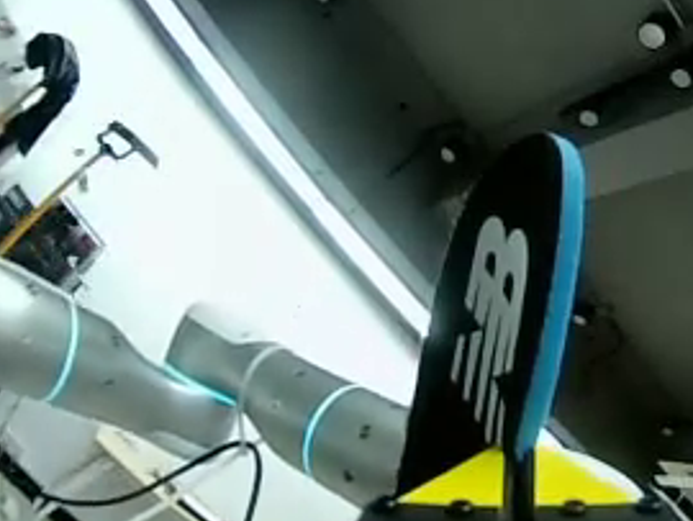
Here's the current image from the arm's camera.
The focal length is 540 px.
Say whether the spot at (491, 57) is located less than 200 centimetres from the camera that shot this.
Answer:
no
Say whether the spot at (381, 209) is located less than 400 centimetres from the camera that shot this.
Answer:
yes
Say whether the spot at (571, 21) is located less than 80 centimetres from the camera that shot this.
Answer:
no
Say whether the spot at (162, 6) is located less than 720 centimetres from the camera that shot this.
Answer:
yes
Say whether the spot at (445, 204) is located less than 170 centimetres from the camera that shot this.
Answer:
no
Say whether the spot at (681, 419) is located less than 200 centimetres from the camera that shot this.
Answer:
no
